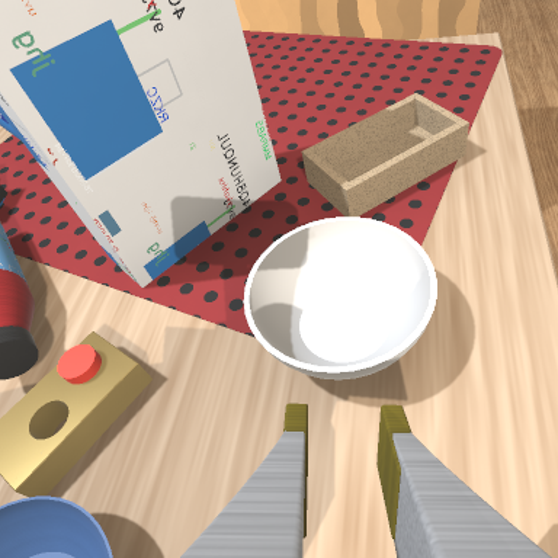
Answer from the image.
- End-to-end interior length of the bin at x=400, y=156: 9.6 cm
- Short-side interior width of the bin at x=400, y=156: 4.6 cm
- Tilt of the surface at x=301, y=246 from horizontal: 73°
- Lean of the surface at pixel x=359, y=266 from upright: 42°
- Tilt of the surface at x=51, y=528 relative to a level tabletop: 45°
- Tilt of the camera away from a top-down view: 41°
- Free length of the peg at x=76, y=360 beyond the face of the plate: 0.7 cm
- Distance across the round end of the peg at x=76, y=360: 2.1 cm
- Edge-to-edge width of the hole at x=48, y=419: 2.1 cm
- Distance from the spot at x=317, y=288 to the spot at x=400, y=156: 11.3 cm
